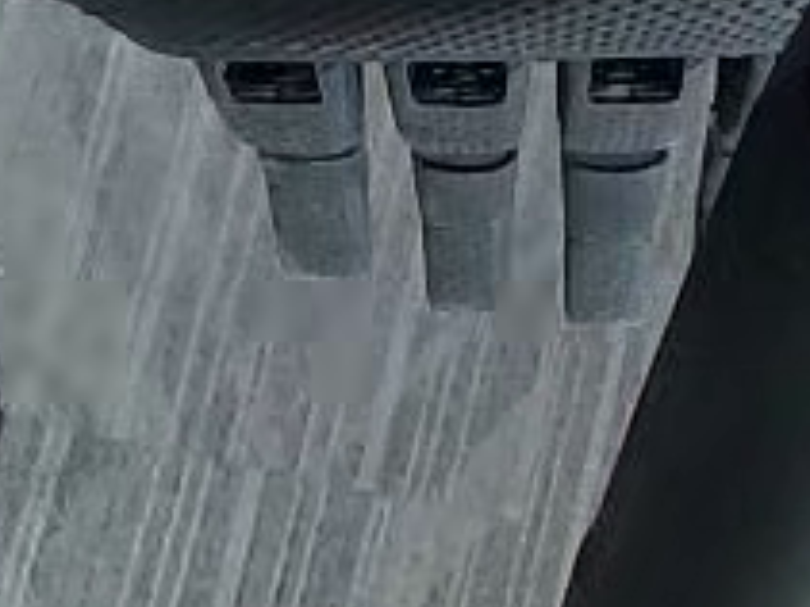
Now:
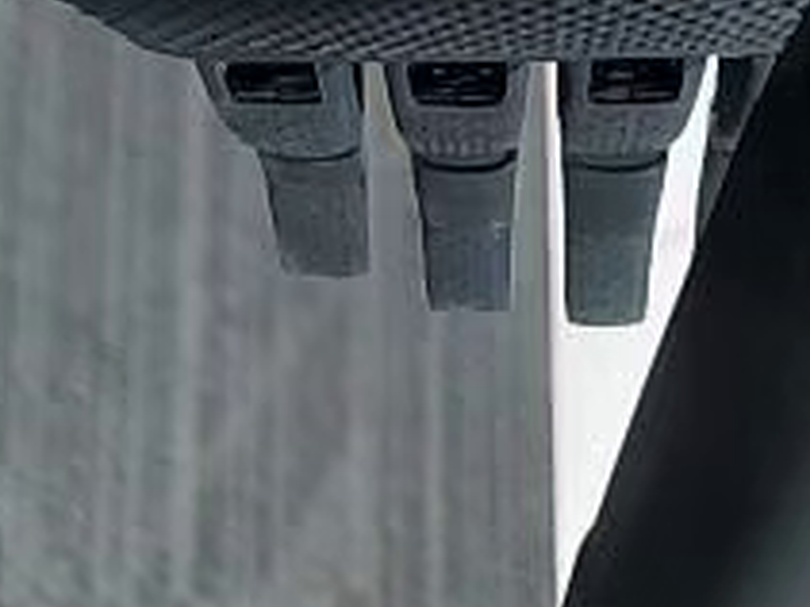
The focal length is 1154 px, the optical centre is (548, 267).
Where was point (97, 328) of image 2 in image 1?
hidden
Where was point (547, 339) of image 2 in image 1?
hidden
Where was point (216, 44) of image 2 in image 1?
on the gripper
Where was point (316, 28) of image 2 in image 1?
on the gripper
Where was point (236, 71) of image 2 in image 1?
on the gripper
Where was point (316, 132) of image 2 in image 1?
on the gripper
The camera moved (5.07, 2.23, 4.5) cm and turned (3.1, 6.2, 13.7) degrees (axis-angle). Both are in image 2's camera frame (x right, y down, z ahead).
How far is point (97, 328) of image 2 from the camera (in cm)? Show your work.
Same point in image 1: hidden, so can't triangulate
Depth by eye ~ 58.1 cm
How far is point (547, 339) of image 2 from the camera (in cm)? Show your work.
Same point in image 1: hidden, so can't triangulate
Depth by eye ~ 75.8 cm
